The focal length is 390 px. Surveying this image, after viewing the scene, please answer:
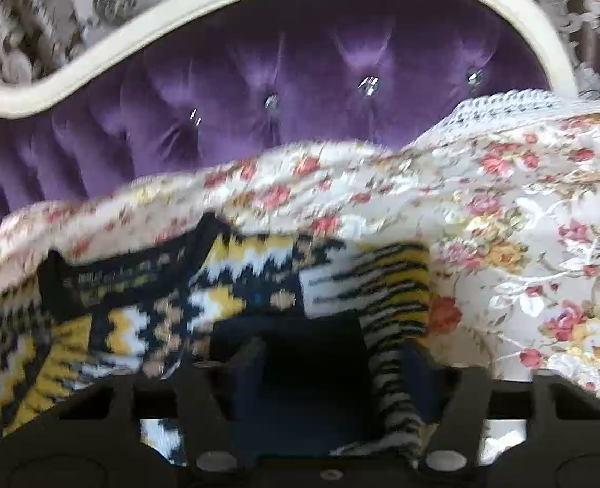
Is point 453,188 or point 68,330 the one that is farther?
point 453,188

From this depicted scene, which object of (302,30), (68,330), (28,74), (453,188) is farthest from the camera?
(28,74)

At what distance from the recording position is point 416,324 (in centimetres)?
15.4

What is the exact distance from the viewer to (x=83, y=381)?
0.600 ft

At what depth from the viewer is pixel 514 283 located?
7.13 inches

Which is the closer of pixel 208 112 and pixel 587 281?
pixel 587 281

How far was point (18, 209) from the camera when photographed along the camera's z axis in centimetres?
48.4

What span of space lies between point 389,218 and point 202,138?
0.753ft

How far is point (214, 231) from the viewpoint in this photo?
0.270 metres

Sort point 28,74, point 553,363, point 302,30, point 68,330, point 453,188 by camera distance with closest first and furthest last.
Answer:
point 553,363 → point 68,330 → point 453,188 → point 302,30 → point 28,74

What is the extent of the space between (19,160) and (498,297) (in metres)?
0.601

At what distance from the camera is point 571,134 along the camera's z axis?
0.885 feet

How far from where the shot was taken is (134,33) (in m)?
0.365

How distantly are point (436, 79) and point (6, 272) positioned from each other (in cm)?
46.5

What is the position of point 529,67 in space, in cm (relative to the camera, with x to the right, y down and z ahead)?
(21.8, -17.6, 30.3)

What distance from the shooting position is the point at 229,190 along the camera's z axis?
0.332 m

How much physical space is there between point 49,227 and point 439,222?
0.409 m

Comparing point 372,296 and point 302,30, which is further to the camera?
point 302,30

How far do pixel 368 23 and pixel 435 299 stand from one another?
0.256 m

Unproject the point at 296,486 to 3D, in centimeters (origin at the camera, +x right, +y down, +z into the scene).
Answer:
(-0.1, 3.7, 5.1)

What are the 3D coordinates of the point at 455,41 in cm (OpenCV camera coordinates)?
(13.6, -18.7, 30.0)

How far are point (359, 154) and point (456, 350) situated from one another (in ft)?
0.733

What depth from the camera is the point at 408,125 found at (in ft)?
1.129
